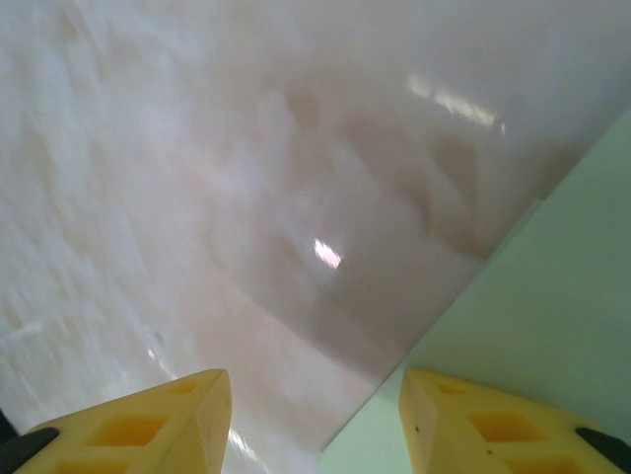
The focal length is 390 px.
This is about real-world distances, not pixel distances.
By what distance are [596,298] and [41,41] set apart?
0.183 metres

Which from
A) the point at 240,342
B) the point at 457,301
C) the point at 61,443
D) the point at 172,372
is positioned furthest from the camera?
the point at 172,372

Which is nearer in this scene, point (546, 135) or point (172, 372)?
point (546, 135)

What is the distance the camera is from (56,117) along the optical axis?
144 millimetres

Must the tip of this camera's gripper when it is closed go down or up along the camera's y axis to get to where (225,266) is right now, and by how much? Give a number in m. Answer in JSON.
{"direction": "up", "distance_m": 0.028}

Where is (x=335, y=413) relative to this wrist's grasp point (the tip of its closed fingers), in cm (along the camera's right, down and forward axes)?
(0.5, 1.2, 1.3)

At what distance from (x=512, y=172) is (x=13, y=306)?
0.252 metres

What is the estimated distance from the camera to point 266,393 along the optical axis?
0.392 feet

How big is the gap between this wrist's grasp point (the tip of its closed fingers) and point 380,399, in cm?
1.7

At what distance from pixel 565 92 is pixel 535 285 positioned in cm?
3.5

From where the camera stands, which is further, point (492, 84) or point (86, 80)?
point (86, 80)

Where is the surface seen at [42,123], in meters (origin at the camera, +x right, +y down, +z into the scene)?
(-0.107, -0.046, 0.150)

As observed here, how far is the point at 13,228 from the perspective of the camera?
0.615ft

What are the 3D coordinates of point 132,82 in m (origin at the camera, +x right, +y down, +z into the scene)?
(-0.056, -0.049, 0.118)

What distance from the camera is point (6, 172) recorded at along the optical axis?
177 millimetres

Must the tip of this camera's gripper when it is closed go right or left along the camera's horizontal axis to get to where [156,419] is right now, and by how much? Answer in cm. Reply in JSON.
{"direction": "left", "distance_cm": 3.0}

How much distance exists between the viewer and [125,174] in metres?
0.131

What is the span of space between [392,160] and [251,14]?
4.9 centimetres

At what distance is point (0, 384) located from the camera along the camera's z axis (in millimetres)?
257

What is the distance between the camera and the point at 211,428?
0.259 ft

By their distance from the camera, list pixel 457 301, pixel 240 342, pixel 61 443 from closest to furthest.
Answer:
pixel 61 443 < pixel 457 301 < pixel 240 342

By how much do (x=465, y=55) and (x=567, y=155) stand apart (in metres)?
0.025

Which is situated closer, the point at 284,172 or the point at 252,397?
the point at 284,172

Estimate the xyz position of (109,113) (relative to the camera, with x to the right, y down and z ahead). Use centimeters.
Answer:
(-6.8, -4.2, 12.7)

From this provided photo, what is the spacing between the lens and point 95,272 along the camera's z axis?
15.7 centimetres

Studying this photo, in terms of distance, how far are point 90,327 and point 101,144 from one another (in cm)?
8.4

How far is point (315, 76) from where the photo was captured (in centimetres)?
8.7
